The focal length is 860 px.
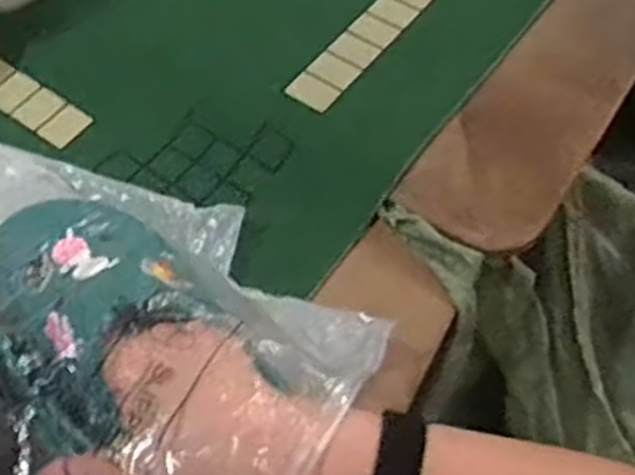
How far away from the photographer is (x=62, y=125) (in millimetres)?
708

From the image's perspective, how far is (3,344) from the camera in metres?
0.452

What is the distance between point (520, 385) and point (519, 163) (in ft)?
0.711

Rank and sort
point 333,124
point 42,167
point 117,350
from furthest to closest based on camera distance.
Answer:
point 333,124
point 42,167
point 117,350

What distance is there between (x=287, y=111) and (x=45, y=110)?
209 millimetres

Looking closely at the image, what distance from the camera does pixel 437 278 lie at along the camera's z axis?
638 mm

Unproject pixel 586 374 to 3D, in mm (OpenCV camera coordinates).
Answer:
(268, 136, 913)

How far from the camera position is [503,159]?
2.240 feet

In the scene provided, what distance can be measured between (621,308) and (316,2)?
0.526 meters

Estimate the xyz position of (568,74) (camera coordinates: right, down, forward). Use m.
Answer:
(0.208, -0.138, 0.733)

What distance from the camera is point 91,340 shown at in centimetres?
45.0

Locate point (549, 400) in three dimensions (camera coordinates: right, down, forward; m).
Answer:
(0.200, 0.140, 0.789)

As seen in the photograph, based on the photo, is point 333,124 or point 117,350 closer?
point 117,350

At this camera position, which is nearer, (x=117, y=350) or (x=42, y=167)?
(x=117, y=350)

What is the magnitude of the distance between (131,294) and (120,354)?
0.135 feet

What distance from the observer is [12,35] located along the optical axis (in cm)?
73.2

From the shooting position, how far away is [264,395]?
0.431 meters

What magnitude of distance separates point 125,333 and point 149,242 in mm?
101

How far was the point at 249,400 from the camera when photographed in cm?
42.8

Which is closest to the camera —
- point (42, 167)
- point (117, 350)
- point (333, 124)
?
point (117, 350)

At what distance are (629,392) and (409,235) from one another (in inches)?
21.10

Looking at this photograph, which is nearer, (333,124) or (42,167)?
(42,167)

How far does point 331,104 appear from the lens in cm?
70.8
